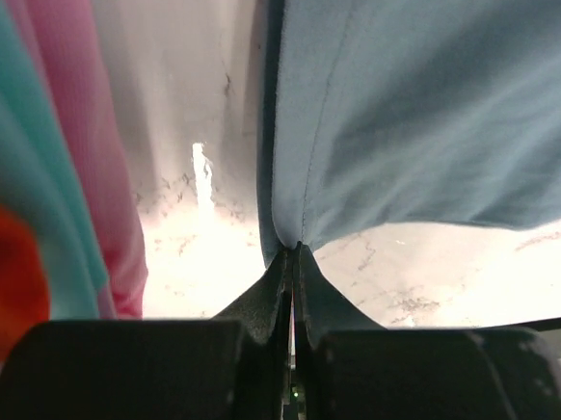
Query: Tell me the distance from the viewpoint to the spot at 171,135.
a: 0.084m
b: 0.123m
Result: b
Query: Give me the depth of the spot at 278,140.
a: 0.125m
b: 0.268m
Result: a
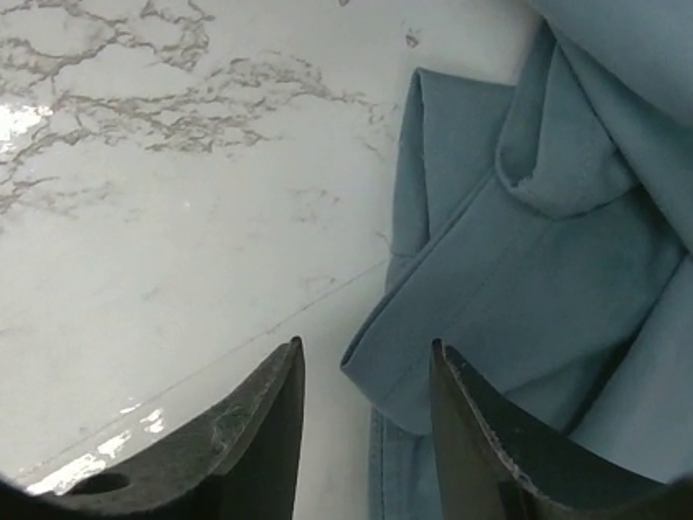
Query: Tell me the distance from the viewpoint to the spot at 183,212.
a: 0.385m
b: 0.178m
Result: b
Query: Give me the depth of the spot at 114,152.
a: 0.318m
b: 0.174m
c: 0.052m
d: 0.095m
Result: b
